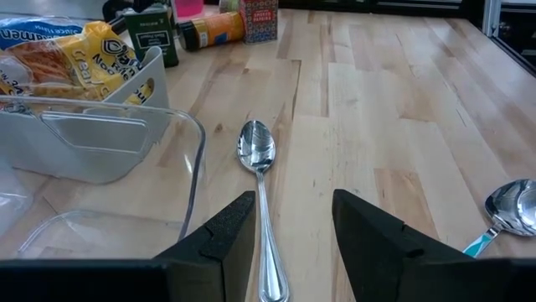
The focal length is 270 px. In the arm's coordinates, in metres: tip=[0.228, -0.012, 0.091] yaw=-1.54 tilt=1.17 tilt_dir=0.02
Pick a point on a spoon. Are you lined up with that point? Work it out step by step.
Spoon: at (255, 146)
Spot straight below the gripper: (283, 297)
Error right in the picture: about -0.024 m
Error up in the picture: about 0.135 m
Picture right, in the arm's axes = (cos(yaw), sin(yaw)) = (cos(-1.54), sin(-1.54)) = (0.031, -1.000)
Picture up, in the arm's axes = (-sin(yaw), cos(yaw)) = (1.000, 0.031)
Move = error right * picture right + error up * picture up = -0.024 * (0.031, -1.000) + 0.135 * (1.000, 0.031) = (0.134, 0.028) m
New position = tip + move = (0.228, -0.012) + (0.134, 0.028) = (0.362, 0.016) m
Distance to move = sqrt(0.134^2 + 0.028^2) = 0.137 m
Lined up (within 0.02 m)? 0.137 >= 0.02, so no
